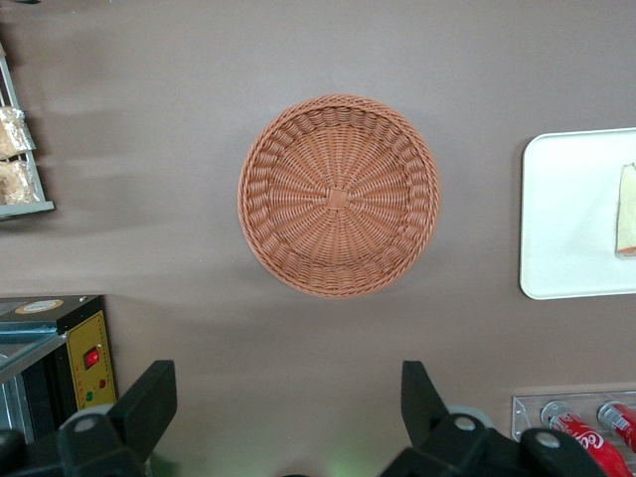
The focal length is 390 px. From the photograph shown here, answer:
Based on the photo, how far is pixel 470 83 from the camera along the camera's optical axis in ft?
1.890

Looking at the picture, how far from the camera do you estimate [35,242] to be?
0.627 meters

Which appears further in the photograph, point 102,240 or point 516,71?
point 102,240

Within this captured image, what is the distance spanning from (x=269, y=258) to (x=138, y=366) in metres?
0.317

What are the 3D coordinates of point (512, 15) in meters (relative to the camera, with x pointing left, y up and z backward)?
(-0.280, 0.333, -0.559)

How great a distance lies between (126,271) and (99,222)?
0.090 meters

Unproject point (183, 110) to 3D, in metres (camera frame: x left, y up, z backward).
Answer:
(0.210, 0.203, -0.587)

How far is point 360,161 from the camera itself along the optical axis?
1.926 feet

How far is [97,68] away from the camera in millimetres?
577

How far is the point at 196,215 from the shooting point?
2.022ft

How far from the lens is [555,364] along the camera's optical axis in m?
0.657

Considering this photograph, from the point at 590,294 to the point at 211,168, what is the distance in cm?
65.0

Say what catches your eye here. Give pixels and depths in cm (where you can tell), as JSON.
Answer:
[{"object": "sandwich", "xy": [626, 211]}, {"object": "basket", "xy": [340, 195], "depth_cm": 59.6}, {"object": "tray", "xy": [566, 219], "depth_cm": 61.0}]

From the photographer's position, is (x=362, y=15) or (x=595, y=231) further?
(x=595, y=231)

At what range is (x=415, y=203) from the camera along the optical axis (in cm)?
58.4

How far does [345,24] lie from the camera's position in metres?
0.563

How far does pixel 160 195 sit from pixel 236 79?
0.707 feet
